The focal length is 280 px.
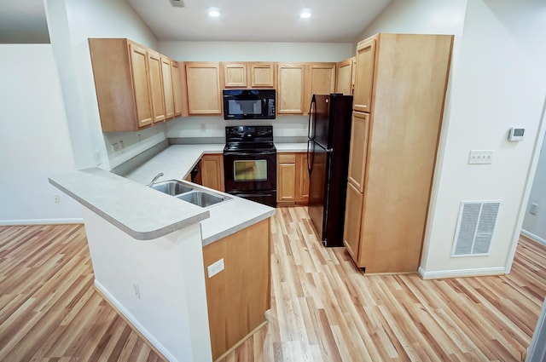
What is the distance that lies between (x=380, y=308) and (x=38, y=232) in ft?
12.9

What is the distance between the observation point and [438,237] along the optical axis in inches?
99.3

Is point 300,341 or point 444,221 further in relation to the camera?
point 444,221

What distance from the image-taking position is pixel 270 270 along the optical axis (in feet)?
6.43

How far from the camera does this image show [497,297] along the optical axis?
237 centimetres

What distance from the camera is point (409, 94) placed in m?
2.24

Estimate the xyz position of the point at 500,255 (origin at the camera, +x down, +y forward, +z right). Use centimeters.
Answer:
(71, 264, 214)

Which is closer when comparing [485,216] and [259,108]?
[485,216]

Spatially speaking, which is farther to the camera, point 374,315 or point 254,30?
point 254,30

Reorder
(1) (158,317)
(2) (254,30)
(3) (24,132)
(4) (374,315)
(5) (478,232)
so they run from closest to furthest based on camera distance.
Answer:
(1) (158,317) < (4) (374,315) < (5) (478,232) < (3) (24,132) < (2) (254,30)

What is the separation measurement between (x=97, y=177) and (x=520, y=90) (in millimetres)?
3291

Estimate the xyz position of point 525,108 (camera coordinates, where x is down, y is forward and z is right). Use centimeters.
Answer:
(-59, 227, 204)

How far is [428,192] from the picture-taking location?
2.49m

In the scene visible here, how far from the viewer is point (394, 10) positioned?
10.1 feet

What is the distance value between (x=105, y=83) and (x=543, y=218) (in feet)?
15.5

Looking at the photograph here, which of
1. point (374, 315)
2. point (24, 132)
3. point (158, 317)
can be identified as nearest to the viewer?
point (158, 317)

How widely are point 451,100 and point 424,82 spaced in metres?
0.25

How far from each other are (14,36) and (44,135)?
5.93 ft

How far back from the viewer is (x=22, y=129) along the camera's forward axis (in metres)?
3.24

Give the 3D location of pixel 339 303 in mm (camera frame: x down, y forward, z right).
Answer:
(1001, 2287, 546)

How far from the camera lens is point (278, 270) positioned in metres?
2.74

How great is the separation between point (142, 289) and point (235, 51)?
366cm

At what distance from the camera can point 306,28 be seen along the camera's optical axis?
3861mm
